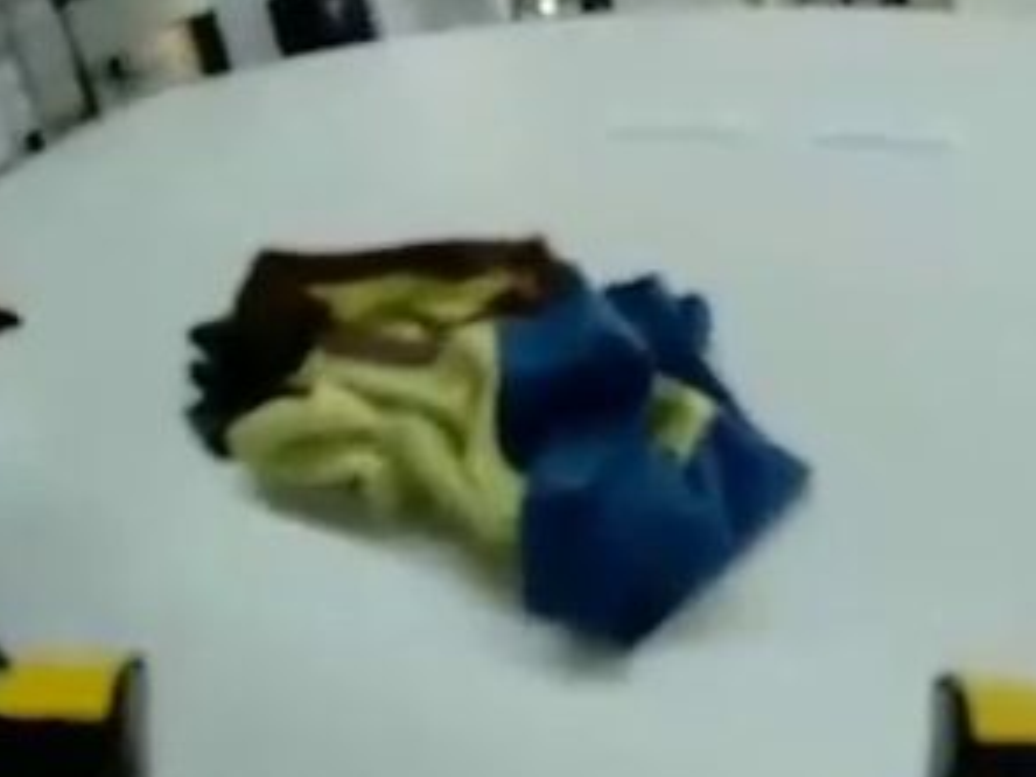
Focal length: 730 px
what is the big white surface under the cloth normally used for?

putting things on

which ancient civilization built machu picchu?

the inca

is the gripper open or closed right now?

open

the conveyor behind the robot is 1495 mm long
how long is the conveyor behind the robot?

1495 mm

teleop here, will the garment at pixel (495, 407) fit between the pads at 80 millimeters open? (Y/N)

N

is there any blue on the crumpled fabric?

yes, there is

